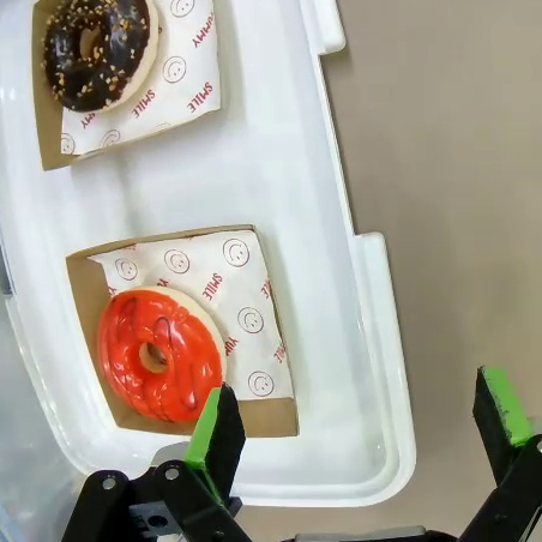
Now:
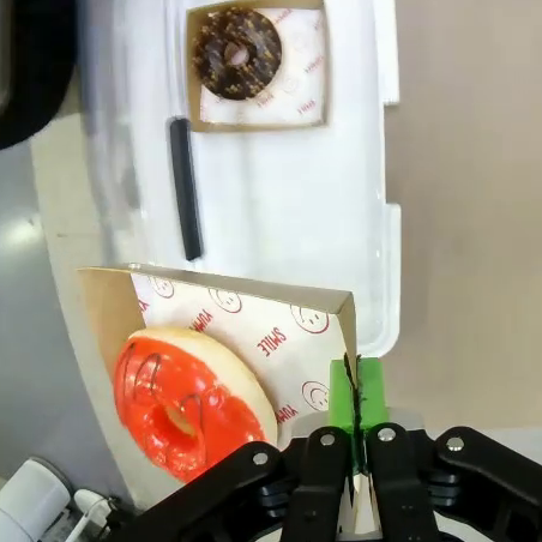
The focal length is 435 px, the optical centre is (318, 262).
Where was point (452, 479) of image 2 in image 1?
on the gripper
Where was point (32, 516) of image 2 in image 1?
out of view
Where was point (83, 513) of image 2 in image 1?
out of view
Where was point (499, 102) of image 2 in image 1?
[522, 26]
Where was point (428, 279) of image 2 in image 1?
[459, 359]
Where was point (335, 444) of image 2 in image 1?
on the gripper
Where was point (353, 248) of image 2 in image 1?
[316, 325]
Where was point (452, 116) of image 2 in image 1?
[449, 62]
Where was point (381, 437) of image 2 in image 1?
on the gripper
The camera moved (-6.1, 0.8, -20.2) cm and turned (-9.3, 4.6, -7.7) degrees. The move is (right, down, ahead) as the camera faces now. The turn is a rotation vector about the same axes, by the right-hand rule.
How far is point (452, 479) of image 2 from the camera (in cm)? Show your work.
Same point in image 1: it moves with the camera, so can't triangulate
Depth ≈ 9.4 cm
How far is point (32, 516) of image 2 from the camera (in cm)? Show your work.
Same point in image 1: out of view, so can't triangulate
Depth ≈ 188.5 cm
